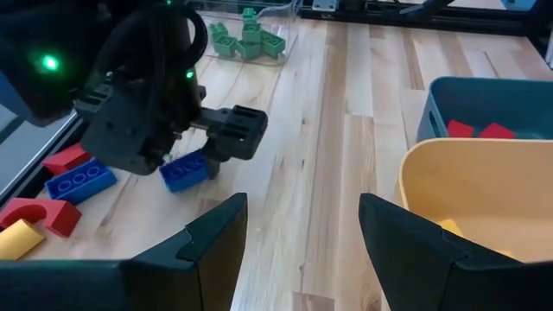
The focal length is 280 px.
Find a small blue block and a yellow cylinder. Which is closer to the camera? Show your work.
Small blue block: at (72, 187), depth ~ 31.8 cm
Yellow cylinder: at (22, 238), depth ~ 27.4 cm
Depths: 27.4 < 31.8
Closer to the camera: yellow cylinder
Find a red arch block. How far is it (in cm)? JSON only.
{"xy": [58, 212], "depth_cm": 28.5}
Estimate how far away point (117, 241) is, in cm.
29.6
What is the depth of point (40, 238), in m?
0.286
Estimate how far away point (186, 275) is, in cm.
5.3
